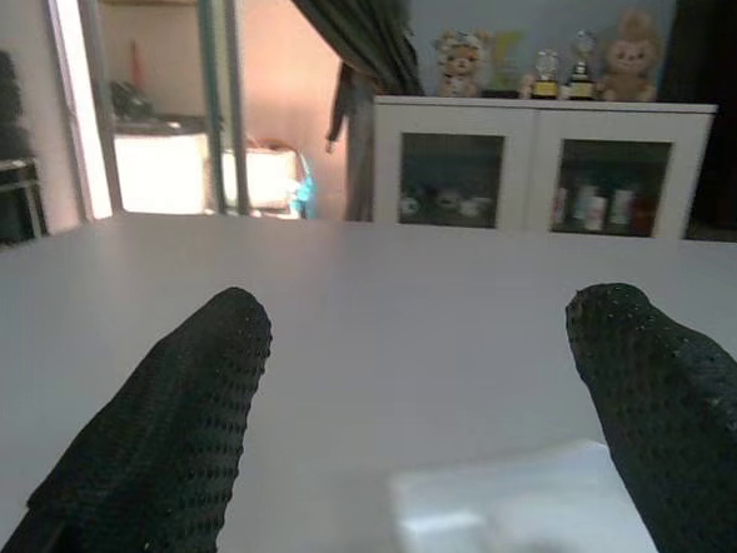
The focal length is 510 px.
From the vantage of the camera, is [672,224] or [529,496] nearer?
[529,496]

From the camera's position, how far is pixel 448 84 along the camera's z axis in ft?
4.061

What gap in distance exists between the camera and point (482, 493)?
0.672ft

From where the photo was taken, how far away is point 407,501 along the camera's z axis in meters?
0.209

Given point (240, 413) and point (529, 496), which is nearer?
point (240, 413)

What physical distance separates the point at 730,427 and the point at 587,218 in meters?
1.140

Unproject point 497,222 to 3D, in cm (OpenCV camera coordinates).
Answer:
(28.3, -11.9, 110.5)

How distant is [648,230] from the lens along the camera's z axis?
108.1 cm

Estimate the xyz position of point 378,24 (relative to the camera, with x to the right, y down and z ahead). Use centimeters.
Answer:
(2.5, -62.7, 125.1)

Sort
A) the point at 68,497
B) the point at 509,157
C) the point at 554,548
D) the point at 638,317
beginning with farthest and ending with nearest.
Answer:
the point at 509,157 → the point at 554,548 → the point at 638,317 → the point at 68,497

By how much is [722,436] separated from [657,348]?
1.6 cm

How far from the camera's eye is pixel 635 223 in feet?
3.558

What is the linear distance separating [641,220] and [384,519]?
1.071m

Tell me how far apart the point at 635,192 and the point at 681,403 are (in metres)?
1.141

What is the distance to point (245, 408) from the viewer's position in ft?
0.303

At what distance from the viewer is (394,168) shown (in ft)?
3.572

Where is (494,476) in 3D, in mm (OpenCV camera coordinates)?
(53, 84, 212)

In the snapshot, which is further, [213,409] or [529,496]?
[529,496]

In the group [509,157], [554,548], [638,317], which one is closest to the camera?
[638,317]

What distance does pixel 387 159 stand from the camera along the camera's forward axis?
3.556ft

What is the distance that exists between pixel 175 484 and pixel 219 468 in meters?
0.014

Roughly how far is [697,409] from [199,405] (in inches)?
2.60

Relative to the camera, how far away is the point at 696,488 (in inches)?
2.53
